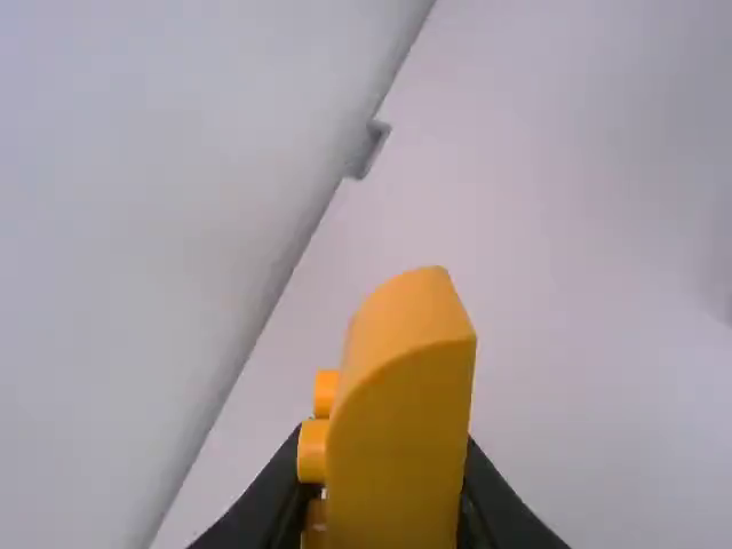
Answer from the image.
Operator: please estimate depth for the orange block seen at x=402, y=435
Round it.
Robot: The depth is 6 cm.
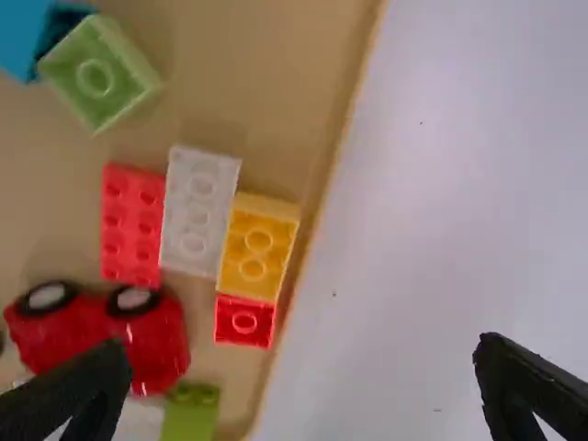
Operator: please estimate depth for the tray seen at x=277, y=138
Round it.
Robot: The depth is 16 cm.
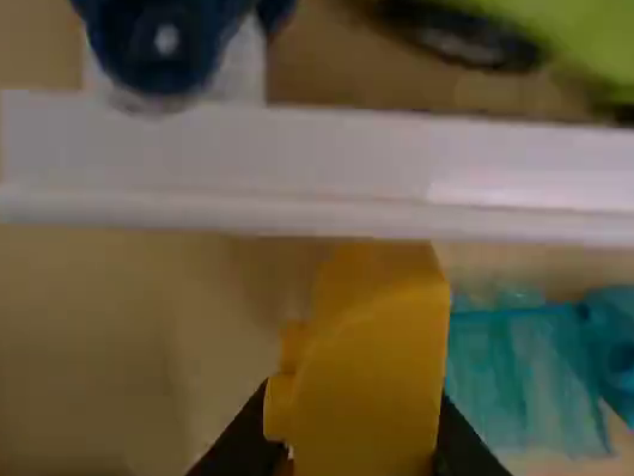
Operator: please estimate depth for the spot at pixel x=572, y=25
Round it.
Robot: The depth is 7 cm.
